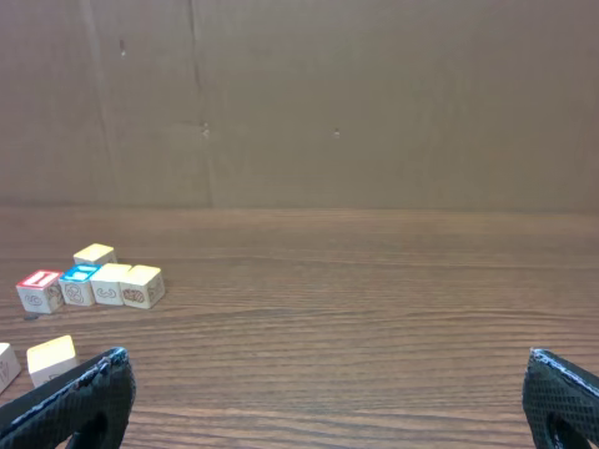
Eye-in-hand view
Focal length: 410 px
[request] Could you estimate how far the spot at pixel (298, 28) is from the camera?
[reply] roughly 20.9 inches
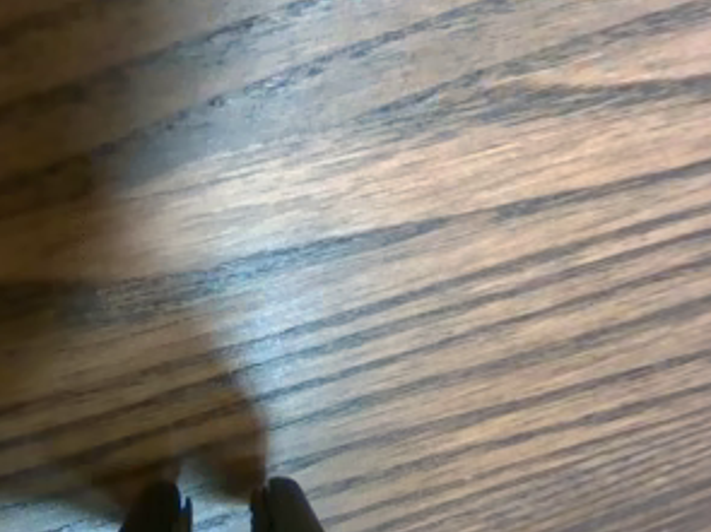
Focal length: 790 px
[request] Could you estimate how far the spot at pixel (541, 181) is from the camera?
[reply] roughly 3.9 inches
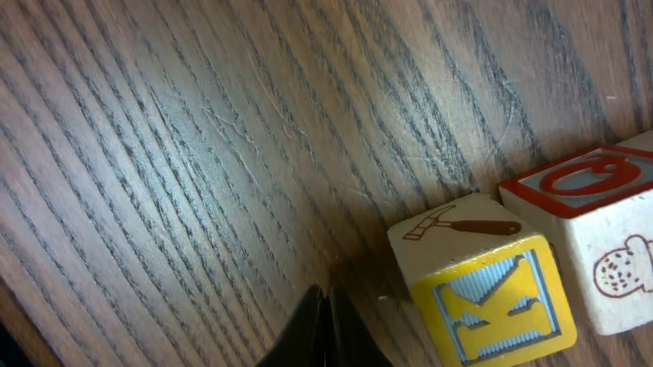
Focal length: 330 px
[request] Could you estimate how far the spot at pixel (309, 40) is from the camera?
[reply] roughly 3.4 inches
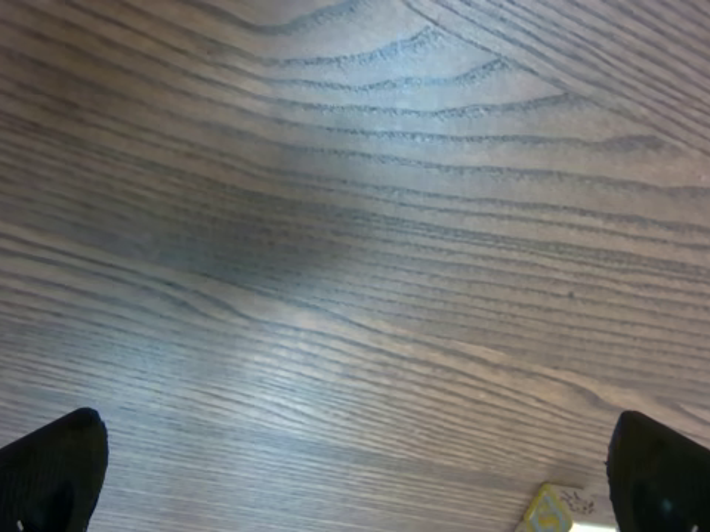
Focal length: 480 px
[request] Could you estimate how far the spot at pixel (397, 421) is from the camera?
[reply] roughly 9.6 inches
